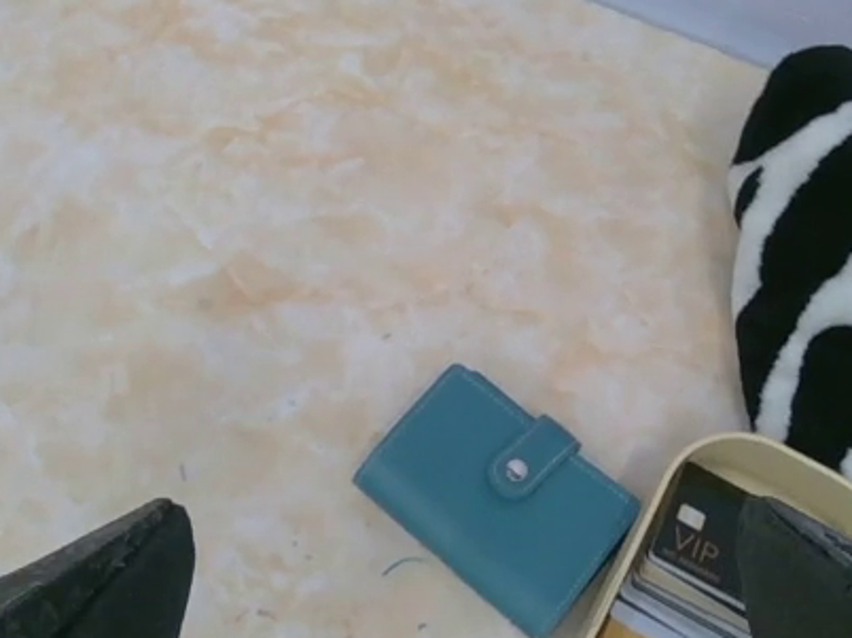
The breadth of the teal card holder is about 10 cm.
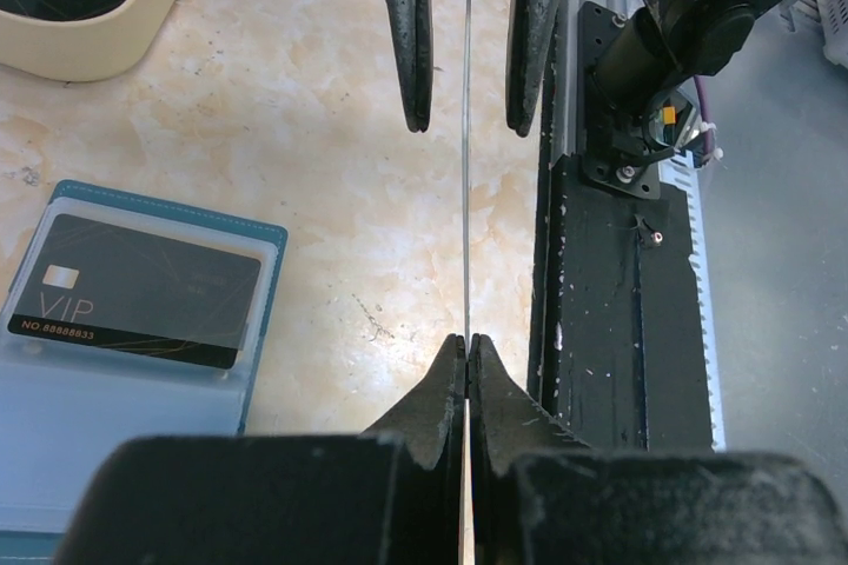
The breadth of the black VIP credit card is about 5 cm.
